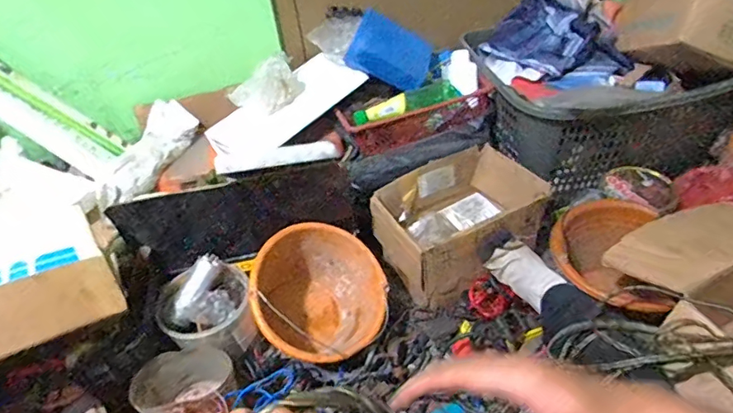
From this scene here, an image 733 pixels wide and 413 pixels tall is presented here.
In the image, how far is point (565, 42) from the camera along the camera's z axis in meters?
1.12

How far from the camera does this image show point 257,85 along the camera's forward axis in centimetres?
102.5

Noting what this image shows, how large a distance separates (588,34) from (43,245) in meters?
1.12

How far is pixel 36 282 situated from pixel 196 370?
0.33 m

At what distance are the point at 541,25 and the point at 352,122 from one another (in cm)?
51.4

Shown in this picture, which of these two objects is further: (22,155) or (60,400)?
(22,155)

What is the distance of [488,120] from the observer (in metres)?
1.07

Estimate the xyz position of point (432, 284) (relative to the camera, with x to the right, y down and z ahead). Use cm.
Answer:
(12.5, 14.9, 95.2)

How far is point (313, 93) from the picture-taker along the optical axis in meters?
1.07

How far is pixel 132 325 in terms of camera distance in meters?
0.87

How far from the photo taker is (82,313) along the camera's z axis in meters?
0.71

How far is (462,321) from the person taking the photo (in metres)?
0.96

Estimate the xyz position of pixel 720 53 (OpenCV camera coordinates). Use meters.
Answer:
(0.651, -0.282, 0.918)

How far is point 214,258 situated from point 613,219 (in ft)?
2.48

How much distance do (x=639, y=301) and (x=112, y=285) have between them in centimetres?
81.4

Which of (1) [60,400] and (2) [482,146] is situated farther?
(2) [482,146]

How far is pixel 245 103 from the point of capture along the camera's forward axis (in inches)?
40.97

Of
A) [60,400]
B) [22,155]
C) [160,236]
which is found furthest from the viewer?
[22,155]

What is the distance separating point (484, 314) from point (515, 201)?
0.933ft

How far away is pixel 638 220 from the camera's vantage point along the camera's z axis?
0.94 meters

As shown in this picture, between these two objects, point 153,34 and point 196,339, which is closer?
point 196,339

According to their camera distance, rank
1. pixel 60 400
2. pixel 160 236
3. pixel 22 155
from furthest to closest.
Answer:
pixel 22 155 > pixel 160 236 > pixel 60 400

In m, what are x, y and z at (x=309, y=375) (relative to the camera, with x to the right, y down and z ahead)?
(-0.101, 0.298, 0.884)
